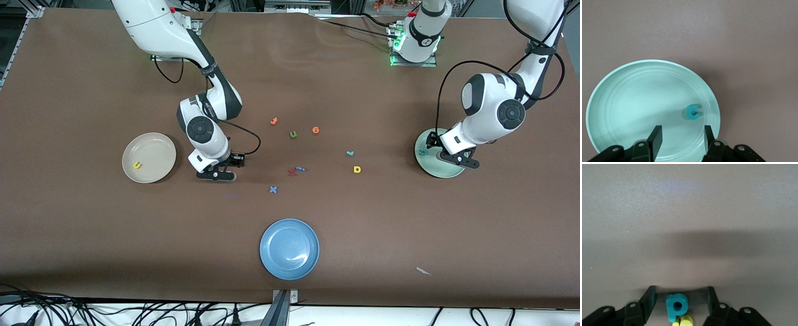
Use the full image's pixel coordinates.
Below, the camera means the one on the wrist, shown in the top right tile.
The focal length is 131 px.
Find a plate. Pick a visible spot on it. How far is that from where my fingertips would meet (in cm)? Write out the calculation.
Where the fingertips would meet: pixel (682, 131), depth ~ 16.4 cm
Plate: pixel (616, 101), depth ~ 20.6 cm
Ahead = object depth - fingertip depth = 20.6 - 16.4 = 4.2 cm
Right of the fingertips ~ -10.8 cm
Down from the fingertips ~ -3.3 cm
Distance = sqrt(ahead**2 + right**2 + down**2) = sqrt(4.2**2 + (-10.8)**2 + (-3.3)**2) = 12.0 cm
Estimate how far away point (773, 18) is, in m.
0.203
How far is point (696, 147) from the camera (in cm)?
22.4
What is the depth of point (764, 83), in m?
0.225
